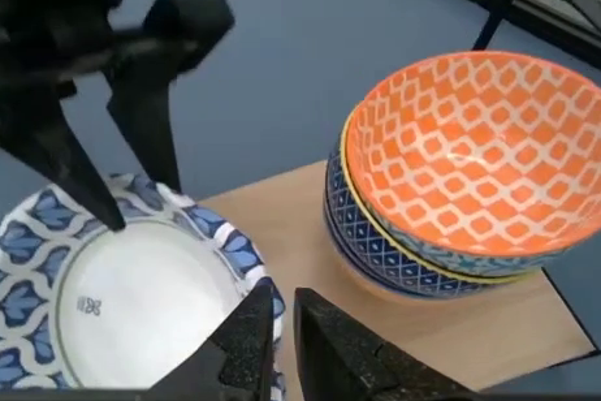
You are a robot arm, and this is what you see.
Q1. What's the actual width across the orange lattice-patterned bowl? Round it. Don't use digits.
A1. Eleven centimetres

